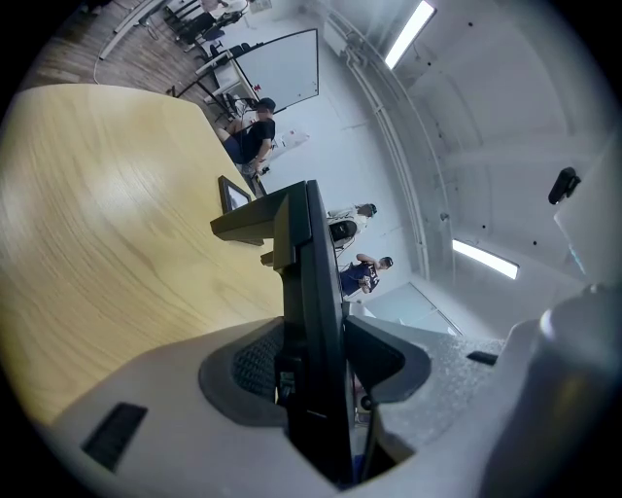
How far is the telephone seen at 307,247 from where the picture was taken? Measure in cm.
about 9.0 cm
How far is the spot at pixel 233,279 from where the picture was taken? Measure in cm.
about 22.7 cm
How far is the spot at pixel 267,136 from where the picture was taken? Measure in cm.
about 136.0 cm
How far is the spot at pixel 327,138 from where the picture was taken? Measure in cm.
about 258.6 cm
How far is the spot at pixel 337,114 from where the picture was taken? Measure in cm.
about 242.7 cm
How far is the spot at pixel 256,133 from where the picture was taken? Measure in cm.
about 133.7 cm
